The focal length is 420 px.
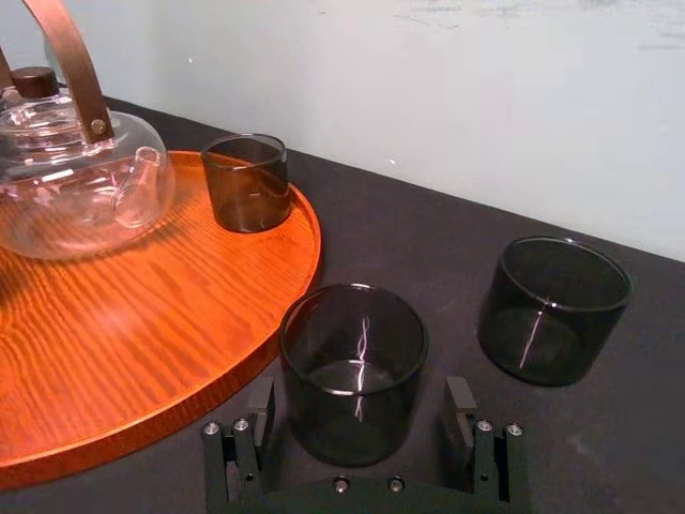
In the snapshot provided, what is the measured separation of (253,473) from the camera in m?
0.14

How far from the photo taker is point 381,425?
0.18 meters

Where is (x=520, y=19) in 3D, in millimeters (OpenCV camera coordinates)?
(136, -188, 322)

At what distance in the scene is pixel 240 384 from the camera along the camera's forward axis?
22.9 centimetres

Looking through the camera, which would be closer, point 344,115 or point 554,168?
point 554,168

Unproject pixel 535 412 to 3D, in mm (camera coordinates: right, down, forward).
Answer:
(99, 78, 218)

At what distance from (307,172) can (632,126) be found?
290 mm

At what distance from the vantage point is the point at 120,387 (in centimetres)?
22.7

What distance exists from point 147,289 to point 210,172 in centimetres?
10.1

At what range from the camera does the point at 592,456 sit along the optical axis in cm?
19.9

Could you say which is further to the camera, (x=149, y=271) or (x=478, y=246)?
(x=478, y=246)

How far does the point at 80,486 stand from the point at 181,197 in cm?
26.7

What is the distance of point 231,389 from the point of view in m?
0.22

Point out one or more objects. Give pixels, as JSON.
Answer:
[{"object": "glass", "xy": [353, 365]}]

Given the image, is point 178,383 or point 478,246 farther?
point 478,246

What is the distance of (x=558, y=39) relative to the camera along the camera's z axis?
315 millimetres

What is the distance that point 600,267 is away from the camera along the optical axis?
238mm

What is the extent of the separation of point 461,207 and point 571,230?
9.5cm
